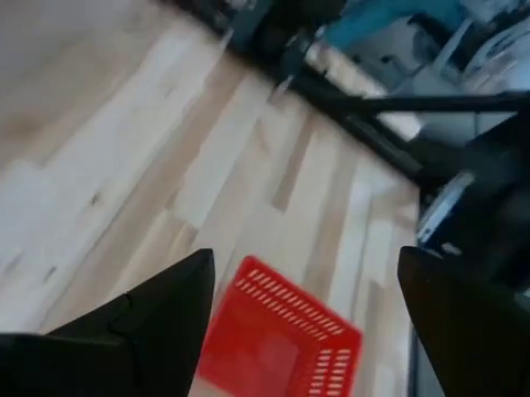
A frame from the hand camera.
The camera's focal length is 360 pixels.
What two moves in the plane at right angles to the fingers would put the TCP in line with the red basket at (276, 342)?
a) left: 8 millimetres and up: 208 millimetres
b) left: 8 millimetres and down: 208 millimetres
b
Tell me how much farther the gripper must advance to line up with the red basket at (276, 342).
a) 59 millimetres
b) 134 millimetres
c) 89 millimetres
d) 202 millimetres
d
